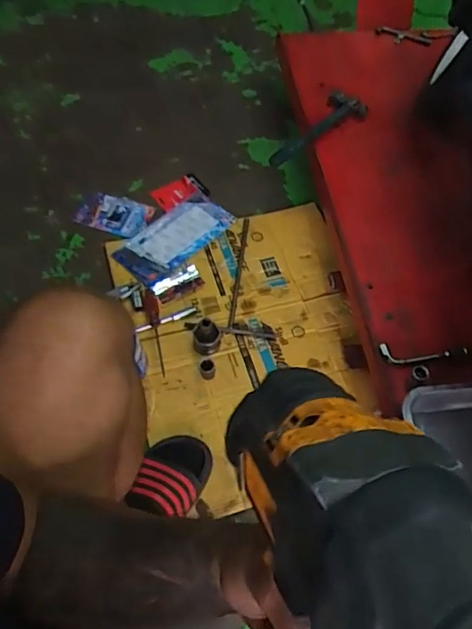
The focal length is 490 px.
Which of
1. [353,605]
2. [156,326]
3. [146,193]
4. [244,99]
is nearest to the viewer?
[353,605]

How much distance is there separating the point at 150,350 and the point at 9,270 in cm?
36.0

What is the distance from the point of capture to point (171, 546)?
12.91 inches

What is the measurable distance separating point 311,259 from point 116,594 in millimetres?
834

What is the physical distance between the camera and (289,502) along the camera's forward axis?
185mm

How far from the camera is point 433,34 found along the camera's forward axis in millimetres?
1312

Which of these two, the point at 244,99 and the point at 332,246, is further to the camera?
the point at 244,99

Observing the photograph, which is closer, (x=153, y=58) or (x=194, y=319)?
(x=194, y=319)

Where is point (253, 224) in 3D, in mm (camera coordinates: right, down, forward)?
(41, -204, 1109)

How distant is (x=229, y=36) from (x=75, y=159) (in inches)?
24.56

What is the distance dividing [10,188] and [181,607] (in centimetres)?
109.0

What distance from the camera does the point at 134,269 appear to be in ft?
3.386

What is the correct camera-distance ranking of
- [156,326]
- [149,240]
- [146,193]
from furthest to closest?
[146,193], [149,240], [156,326]

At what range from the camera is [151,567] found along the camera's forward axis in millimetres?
332

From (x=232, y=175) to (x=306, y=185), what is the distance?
0.208 metres

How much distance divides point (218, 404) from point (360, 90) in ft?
3.363

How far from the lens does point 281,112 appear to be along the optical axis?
4.401ft

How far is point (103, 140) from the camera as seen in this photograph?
1410 mm

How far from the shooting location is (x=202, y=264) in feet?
3.451

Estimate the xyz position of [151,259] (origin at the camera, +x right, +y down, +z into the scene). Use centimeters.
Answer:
(-18.1, -11.8, 104.7)

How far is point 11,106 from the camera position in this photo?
1279 millimetres

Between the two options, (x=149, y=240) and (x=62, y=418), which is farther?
(x=149, y=240)

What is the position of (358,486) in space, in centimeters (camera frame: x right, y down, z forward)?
(4.3, 6.0, 17.1)
